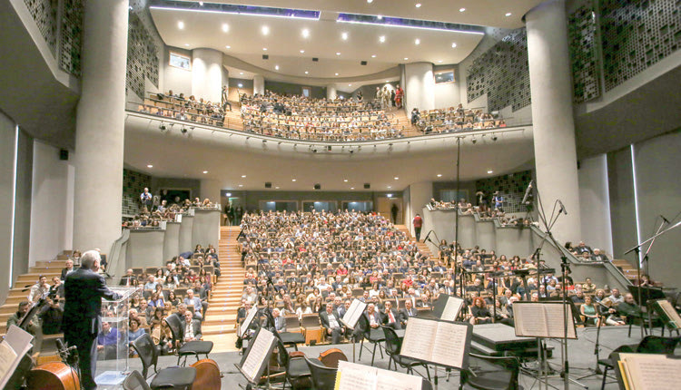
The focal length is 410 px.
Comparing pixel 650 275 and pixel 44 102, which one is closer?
pixel 44 102

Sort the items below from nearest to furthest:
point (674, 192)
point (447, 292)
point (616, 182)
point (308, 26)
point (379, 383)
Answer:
point (379, 383) → point (447, 292) → point (674, 192) → point (616, 182) → point (308, 26)

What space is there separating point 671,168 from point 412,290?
8824 millimetres

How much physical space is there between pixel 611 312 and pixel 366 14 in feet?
43.6

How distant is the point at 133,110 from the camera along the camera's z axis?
43.3 ft

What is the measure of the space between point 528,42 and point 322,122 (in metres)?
9.23

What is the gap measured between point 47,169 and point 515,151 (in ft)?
53.6

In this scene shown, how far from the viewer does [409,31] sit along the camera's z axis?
18469mm

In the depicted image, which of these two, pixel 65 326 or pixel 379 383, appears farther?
pixel 65 326

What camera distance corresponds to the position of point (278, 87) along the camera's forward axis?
82.9 feet

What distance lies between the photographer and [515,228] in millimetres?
14945

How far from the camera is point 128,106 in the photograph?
43.2 ft

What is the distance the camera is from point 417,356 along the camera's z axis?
3.27 metres

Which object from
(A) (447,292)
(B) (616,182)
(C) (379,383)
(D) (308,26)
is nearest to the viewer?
(C) (379,383)

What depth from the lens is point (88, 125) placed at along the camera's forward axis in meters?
10.9

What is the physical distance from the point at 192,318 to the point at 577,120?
1304 cm

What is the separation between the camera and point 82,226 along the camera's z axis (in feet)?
35.4

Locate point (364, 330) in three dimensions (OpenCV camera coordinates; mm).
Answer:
(317, 1789, 5434)

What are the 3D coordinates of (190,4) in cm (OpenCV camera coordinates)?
(-608, -770, 1669)

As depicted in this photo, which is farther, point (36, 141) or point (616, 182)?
point (616, 182)

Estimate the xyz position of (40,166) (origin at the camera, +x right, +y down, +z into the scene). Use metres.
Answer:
(-9.09, -0.87, 12.49)

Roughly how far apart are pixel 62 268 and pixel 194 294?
13.1ft

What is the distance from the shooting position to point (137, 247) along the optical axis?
490 inches
